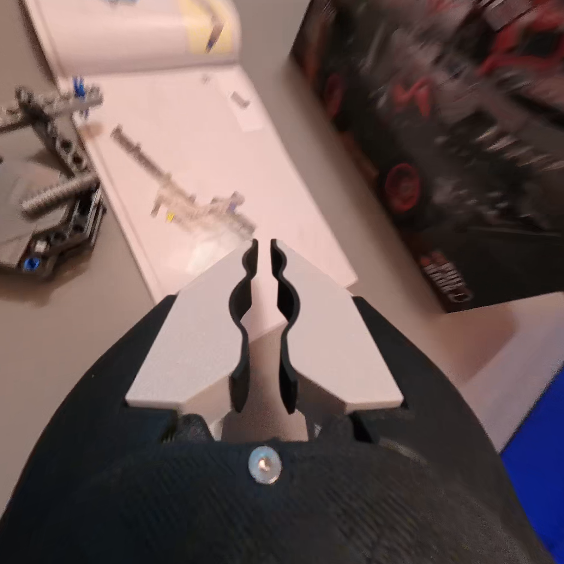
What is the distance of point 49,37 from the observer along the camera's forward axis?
147mm

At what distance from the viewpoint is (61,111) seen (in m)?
0.134

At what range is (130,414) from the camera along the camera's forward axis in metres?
0.061

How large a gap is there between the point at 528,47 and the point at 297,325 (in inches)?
6.76

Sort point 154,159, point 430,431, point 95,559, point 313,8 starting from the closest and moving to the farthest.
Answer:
1. point 95,559
2. point 430,431
3. point 154,159
4. point 313,8

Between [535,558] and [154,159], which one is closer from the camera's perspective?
[535,558]

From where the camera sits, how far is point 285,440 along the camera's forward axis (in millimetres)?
160

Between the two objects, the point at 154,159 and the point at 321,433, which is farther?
the point at 154,159

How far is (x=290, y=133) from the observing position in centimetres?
22.2

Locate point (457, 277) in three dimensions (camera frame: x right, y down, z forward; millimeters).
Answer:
(122, -3, 209)

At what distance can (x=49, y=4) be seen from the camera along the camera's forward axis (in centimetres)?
14.6

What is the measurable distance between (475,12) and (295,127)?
121 millimetres

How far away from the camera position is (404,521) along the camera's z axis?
4.7cm

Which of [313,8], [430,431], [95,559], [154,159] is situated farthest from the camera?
[313,8]

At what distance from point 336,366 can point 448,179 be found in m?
0.169

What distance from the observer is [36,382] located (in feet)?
0.410

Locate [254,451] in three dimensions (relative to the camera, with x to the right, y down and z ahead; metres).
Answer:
(-0.005, 0.031, 0.053)

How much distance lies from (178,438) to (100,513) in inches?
0.65

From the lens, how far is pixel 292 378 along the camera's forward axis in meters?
0.073

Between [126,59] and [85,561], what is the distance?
0.785 feet

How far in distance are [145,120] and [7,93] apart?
0.247ft

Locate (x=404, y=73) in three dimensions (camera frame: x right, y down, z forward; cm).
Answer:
(7.8, -13.3, 18.0)
